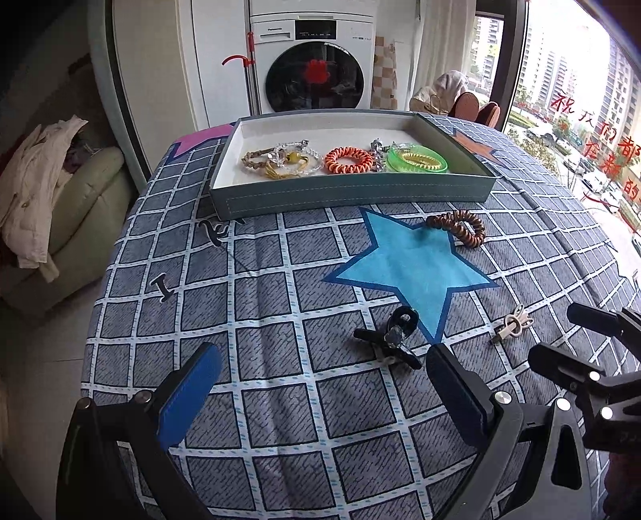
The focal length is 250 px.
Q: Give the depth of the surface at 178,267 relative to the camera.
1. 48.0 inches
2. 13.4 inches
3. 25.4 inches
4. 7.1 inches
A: 4
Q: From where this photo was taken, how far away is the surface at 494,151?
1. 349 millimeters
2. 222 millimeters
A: 1
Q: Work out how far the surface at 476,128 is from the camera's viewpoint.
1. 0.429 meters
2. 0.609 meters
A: 1
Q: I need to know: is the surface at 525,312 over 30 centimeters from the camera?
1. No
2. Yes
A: 1
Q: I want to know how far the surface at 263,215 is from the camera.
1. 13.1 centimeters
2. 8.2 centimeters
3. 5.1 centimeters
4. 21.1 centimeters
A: 4
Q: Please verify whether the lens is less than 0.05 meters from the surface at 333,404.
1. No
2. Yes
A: 1
